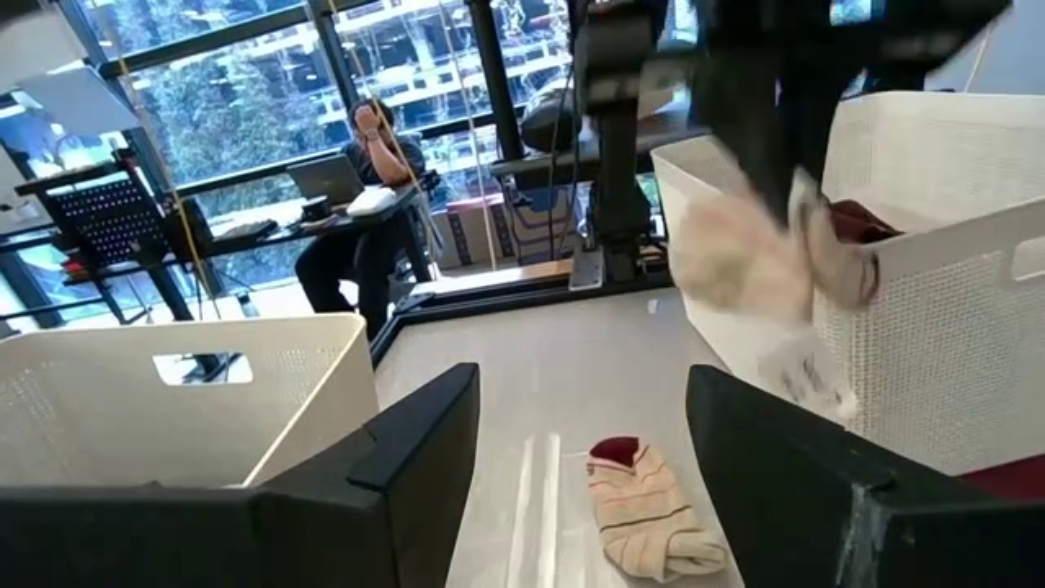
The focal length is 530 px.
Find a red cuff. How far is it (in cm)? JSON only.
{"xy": [616, 449], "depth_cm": 46.9}
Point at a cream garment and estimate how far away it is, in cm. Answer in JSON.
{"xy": [743, 260], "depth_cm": 26.7}
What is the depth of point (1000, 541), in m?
0.043
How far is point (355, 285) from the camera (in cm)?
265.7
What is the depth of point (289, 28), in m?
3.190
